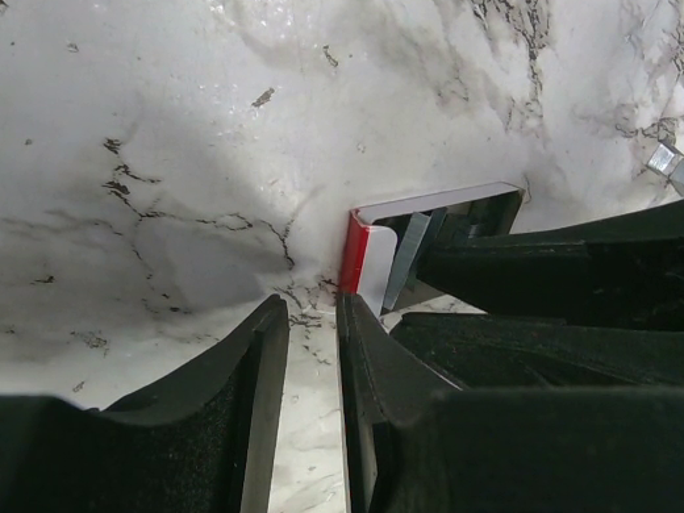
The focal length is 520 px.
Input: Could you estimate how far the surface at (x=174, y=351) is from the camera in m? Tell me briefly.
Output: Maybe 0.147 m.
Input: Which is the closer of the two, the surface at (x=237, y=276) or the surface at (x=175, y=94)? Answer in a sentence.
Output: The surface at (x=175, y=94) is closest.
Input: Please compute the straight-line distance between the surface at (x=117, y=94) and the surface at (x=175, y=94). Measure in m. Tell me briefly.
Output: approx 0.012 m
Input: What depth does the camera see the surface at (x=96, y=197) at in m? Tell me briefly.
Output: Estimated at 0.112 m.
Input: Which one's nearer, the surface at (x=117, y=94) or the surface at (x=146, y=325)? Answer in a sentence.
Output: The surface at (x=117, y=94) is closest.
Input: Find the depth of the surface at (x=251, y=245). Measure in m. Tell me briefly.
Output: About 0.142 m from the camera.
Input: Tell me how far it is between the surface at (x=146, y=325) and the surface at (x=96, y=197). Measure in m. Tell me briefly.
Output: Around 0.040 m, point to point.
